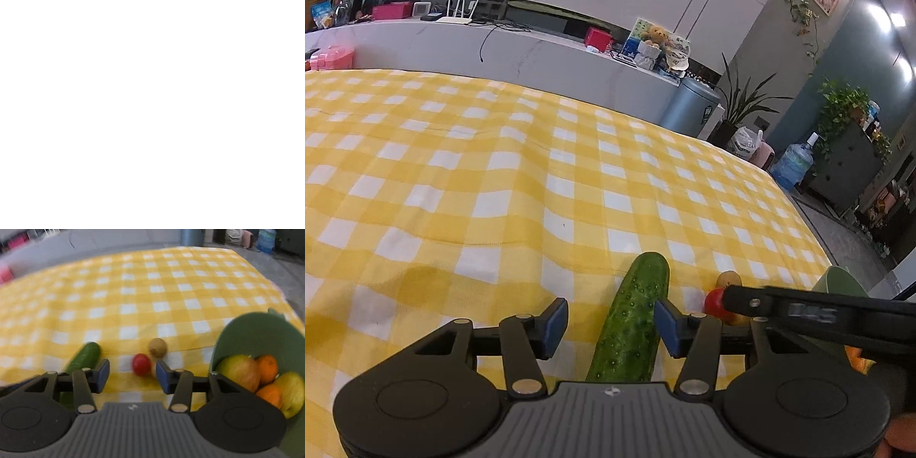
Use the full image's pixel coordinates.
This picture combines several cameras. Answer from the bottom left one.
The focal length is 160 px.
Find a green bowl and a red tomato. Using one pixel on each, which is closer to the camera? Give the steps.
Green bowl: at (262, 335), depth: about 15.5 cm
Red tomato: at (141, 364), depth: about 19.4 cm
Compare the depths: 15.5 < 19.4
Answer: green bowl
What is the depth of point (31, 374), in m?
0.212
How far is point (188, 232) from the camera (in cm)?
124.7
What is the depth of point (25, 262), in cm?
142.4
